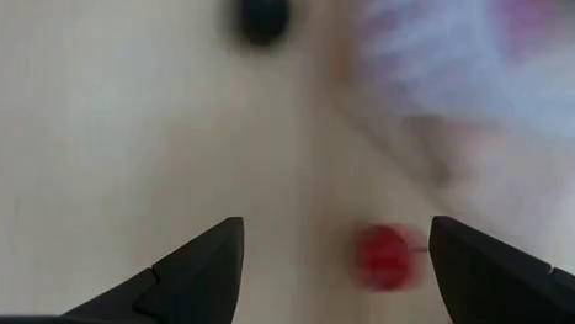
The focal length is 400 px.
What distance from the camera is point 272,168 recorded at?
0.134 meters

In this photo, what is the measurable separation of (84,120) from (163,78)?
26 millimetres

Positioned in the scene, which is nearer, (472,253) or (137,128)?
(472,253)

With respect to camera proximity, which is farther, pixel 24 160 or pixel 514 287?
pixel 24 160

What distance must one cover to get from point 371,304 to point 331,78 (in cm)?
8.2

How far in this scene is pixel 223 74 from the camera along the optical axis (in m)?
0.130

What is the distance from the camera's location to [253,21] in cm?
11.6

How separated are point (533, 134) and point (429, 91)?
0.169ft

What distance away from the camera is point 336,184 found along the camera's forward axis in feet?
0.456

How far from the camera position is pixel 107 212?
0.124 m

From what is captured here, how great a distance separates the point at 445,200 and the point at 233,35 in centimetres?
9.5

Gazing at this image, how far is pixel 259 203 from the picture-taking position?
0.134 metres

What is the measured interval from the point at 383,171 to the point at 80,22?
10.7 centimetres

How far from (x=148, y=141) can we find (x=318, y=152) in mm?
55

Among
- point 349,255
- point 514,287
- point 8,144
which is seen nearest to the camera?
point 514,287

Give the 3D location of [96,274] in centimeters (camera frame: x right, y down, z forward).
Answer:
(-5.8, 3.4, 12.4)

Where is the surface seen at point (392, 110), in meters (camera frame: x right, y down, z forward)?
(0.037, -0.018, 0.140)

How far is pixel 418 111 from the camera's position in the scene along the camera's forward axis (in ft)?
0.461

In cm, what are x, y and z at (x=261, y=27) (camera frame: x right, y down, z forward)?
(-0.7, -3.9, 11.8)

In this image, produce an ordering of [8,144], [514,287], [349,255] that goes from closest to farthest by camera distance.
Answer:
[514,287]
[8,144]
[349,255]

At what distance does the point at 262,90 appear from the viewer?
5.21 inches

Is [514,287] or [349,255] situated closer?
[514,287]

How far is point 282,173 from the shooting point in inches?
5.31
